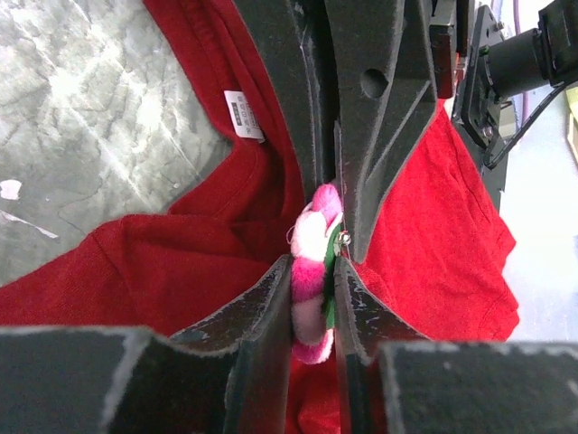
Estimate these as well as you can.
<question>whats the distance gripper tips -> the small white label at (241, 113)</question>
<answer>Around 99 mm to the small white label at (241, 113).</answer>
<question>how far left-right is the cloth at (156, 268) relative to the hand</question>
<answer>For the cloth at (156, 268): 59 mm left.</answer>
